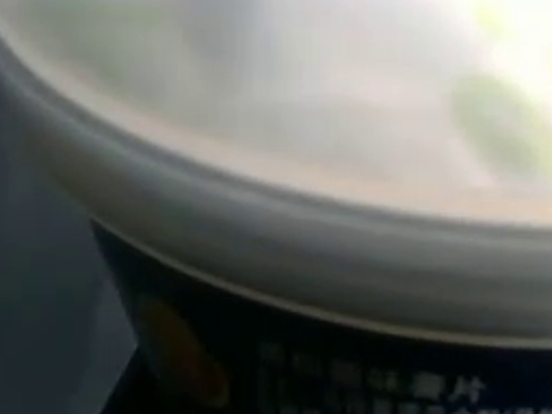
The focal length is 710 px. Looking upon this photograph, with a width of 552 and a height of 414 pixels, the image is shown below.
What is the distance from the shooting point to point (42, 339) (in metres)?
0.29

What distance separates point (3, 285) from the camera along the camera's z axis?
12.24 inches

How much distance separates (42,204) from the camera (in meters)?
0.35

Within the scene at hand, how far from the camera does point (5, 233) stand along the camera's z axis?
13.13 inches

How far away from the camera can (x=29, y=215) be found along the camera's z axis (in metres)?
0.34
